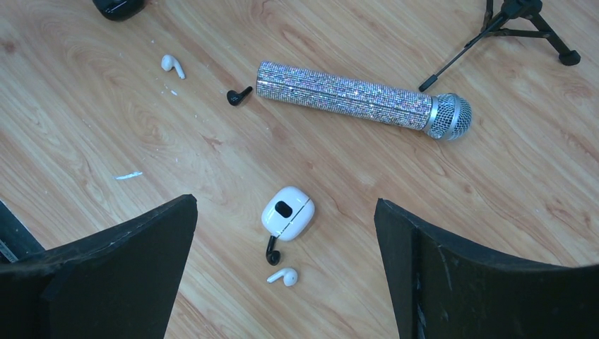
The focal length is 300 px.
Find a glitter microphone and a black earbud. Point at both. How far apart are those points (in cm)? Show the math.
Glitter microphone: pixel (437, 114), depth ~ 31.0 cm
Black earbud: pixel (273, 254), depth ~ 31.5 cm
Gap in the image plane ~ 22.2 cm
Depth gap = 31.5 - 31.0 = 0.5 cm
Straight-line distance = sqrt(gap in the image plane**2 + depth gap**2) = sqrt(22.2**2 + 0.5**2) = 22.2 cm
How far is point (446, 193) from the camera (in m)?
0.342
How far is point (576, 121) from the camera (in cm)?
36.3
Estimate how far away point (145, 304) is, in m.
0.100
